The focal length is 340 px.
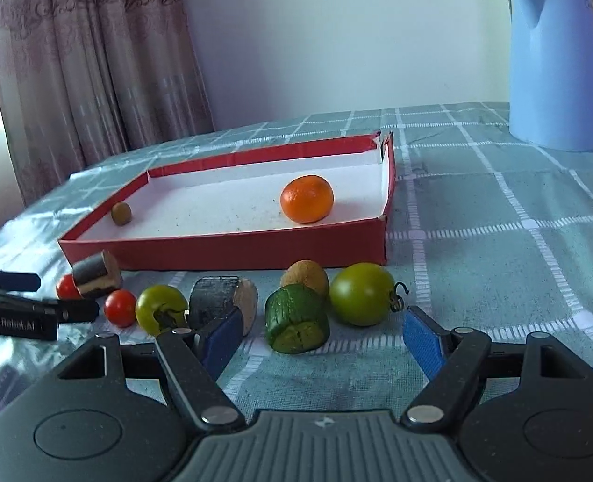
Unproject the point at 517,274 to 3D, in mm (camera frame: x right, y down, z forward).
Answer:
(137, 22, 186)

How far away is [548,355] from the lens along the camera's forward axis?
0.231 ft

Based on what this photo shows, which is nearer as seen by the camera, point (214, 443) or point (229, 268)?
point (214, 443)

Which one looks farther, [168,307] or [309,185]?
[309,185]

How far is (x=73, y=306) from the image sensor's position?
214 mm

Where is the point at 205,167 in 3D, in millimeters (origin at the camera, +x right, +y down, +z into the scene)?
(-118, -94, 434)

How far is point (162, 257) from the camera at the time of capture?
0.271m

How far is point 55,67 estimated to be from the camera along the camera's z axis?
81.5cm

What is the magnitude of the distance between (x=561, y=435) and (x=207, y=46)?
1559 millimetres

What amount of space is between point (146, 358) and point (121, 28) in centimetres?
129.9

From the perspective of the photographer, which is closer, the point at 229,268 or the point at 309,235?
the point at 309,235

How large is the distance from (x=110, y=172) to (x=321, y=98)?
2.675 ft

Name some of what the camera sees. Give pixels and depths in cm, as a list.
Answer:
- red box [233,252]: 24.8 cm
- small brown fruit [120,212]: 37.6 cm
- green checked tablecloth [537,268]: 18.5 cm
- tan fruit [304,277]: 19.9 cm
- blue kettle [556,62]: 29.9 cm
- green chunk [296,325]: 16.8 cm

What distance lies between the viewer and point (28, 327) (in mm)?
181

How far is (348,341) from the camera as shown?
17.7 centimetres

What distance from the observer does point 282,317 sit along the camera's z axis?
6.76 inches

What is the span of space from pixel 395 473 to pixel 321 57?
126.4cm

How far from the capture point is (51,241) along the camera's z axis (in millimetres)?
403
